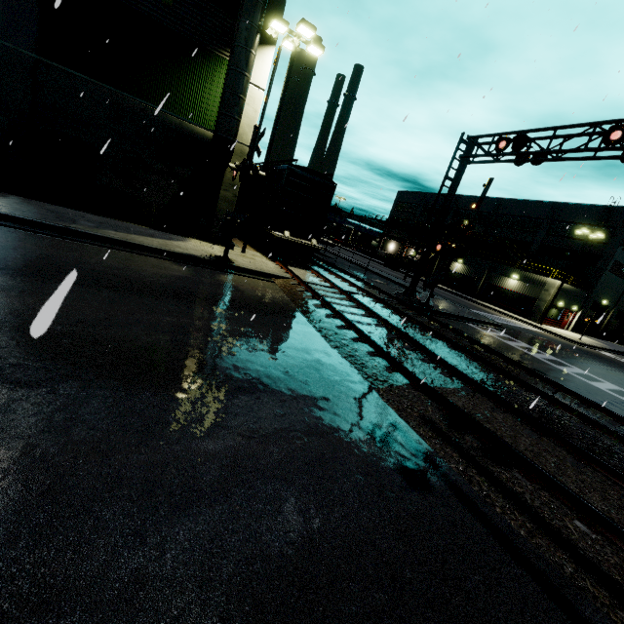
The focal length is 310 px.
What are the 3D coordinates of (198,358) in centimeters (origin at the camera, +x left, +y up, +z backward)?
(198, -81, -543)

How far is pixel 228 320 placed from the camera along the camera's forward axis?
24.7ft

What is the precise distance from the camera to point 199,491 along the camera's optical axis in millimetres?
3061

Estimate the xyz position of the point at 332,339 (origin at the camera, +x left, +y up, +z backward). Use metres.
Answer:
(-0.57, -0.75, -8.44)

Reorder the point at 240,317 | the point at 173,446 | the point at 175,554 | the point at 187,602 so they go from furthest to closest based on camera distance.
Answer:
the point at 240,317
the point at 173,446
the point at 175,554
the point at 187,602

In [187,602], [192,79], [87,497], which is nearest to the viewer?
[187,602]

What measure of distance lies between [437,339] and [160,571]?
1103 centimetres

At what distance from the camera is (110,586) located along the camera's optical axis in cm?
218

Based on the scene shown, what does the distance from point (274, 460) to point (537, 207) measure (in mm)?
53076

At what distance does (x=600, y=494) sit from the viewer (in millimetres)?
5043

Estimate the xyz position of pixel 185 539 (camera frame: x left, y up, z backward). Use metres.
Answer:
(1.06, -1.91, -2.61)

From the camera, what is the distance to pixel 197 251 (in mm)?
12969

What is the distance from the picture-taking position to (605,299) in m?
38.5

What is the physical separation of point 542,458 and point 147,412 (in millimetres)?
6570

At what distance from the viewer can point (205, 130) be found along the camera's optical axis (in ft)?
46.4

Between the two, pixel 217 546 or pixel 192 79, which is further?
pixel 192 79

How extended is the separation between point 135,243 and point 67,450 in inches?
369

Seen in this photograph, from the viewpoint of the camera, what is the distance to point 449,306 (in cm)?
2273

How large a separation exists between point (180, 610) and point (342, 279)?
54.2 feet

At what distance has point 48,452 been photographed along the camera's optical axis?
295 centimetres

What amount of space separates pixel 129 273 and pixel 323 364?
5893 mm

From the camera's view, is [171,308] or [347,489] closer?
[347,489]

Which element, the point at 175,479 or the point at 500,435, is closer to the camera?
the point at 175,479
